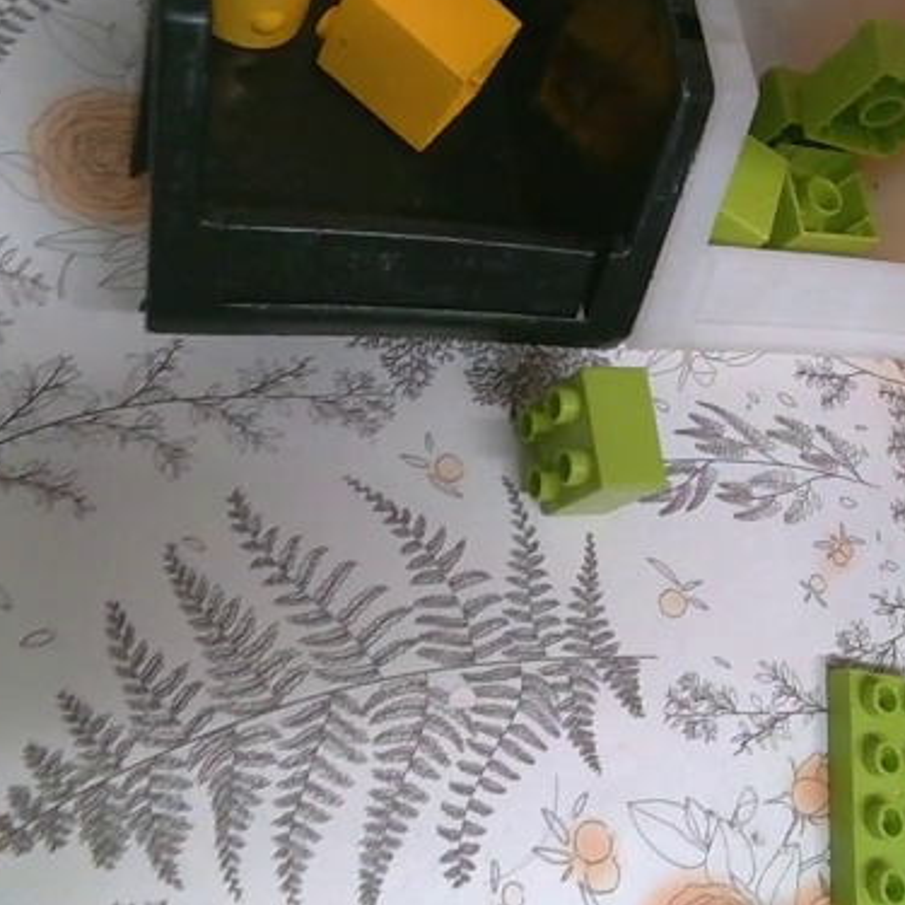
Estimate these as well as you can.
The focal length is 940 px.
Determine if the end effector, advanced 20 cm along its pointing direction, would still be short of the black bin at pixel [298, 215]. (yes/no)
No.

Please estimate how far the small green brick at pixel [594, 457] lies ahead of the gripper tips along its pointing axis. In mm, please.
About 134 mm.

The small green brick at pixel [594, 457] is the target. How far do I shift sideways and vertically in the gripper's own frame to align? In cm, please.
Right 3.7 cm and down 3.0 cm.

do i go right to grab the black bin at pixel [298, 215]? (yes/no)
No.

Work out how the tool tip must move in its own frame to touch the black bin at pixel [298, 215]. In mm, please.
Left 31 mm, up 28 mm and forward 133 mm.

